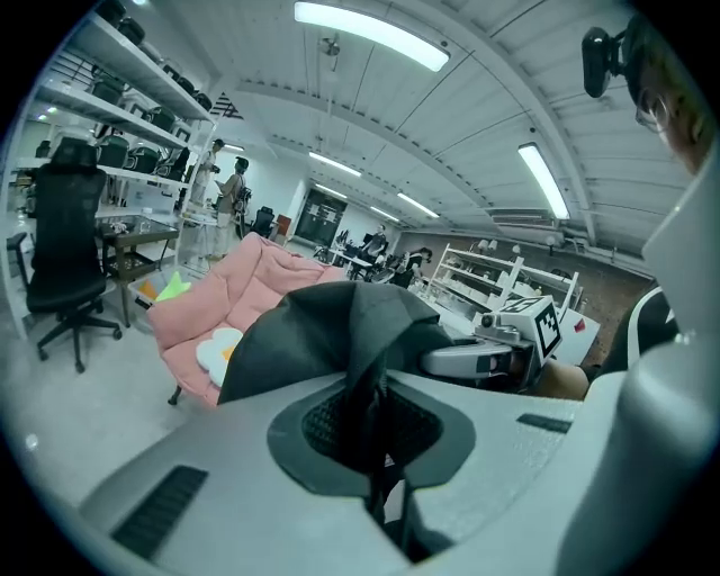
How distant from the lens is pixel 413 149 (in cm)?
227.6

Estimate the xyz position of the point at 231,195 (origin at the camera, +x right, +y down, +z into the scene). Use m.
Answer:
(-1.983, -1.387, 2.002)

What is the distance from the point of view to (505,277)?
2.587m

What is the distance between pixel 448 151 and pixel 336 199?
3.942 meters

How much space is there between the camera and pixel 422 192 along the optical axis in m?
3.956

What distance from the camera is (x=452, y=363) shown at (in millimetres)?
151

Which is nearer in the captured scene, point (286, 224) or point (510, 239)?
point (510, 239)

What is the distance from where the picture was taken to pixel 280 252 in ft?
3.027

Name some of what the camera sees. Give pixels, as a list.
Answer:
- backpack [336, 336]

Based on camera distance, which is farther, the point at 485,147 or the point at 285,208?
the point at 285,208

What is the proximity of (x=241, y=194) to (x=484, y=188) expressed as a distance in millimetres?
4144

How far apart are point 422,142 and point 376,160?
1436 mm

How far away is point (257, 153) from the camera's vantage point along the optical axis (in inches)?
156.89

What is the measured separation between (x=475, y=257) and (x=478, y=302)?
1.009 m

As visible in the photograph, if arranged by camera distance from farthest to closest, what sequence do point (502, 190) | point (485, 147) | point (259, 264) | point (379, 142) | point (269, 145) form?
point (269, 145) → point (379, 142) → point (502, 190) → point (485, 147) → point (259, 264)

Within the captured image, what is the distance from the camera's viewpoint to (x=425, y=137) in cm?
198.9

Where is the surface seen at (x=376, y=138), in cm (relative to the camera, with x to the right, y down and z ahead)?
(24.6, -267.5, 248.9)

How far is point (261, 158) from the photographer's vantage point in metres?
4.085
